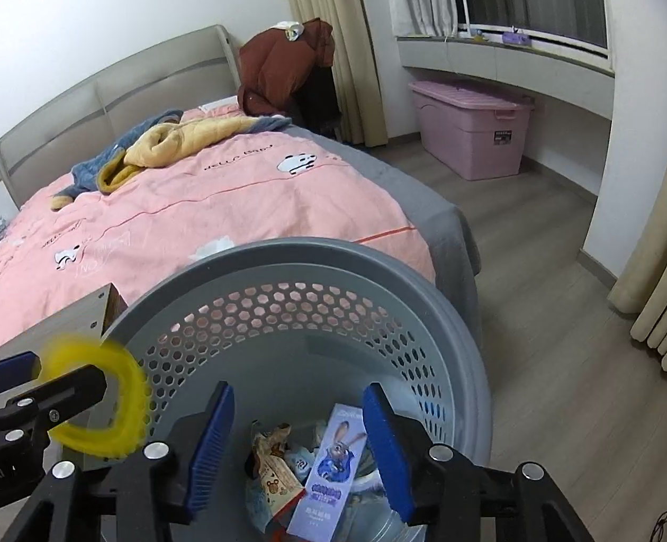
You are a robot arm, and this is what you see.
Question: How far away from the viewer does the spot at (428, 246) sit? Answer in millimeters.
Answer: 511 mm

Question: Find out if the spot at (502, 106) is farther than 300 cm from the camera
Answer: no

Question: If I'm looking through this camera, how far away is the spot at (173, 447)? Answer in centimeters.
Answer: 7.1 cm

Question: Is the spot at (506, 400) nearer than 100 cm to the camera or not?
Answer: yes

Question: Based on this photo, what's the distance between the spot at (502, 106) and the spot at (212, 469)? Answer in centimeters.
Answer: 175.2 cm

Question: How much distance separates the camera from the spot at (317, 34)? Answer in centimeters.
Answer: 120.2 cm

